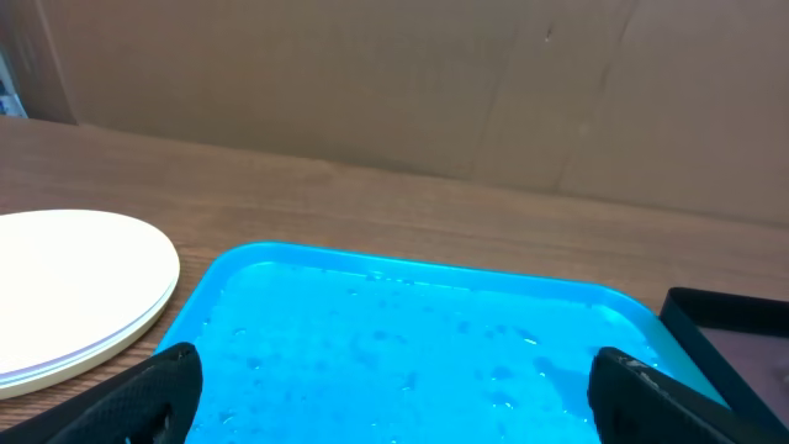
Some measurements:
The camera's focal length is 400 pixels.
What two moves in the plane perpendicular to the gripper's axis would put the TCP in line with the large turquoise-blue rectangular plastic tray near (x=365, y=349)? 2.3 centimeters left / 14.6 centimeters down
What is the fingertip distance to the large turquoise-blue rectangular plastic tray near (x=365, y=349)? approximately 21.6 centimeters
